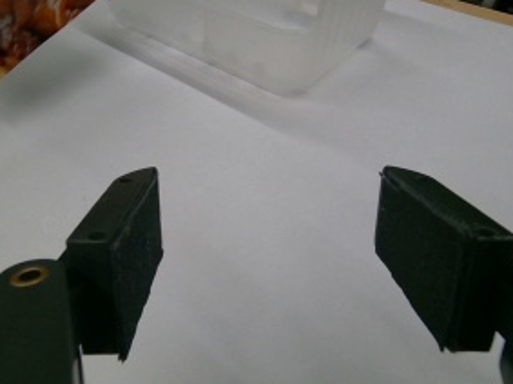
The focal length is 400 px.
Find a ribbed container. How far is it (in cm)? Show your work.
Position in the image: (265, 11)
Edges: (120, 20), (377, 20)
Apparent size = 377 - 120 = 257 px
True size ~ 22.1 cm
Depth = focal length * true size / apparent size = 400 * 22.1 / 257 = 34.4 cm
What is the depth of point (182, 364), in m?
0.155
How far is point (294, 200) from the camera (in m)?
0.213
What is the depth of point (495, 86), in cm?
28.7
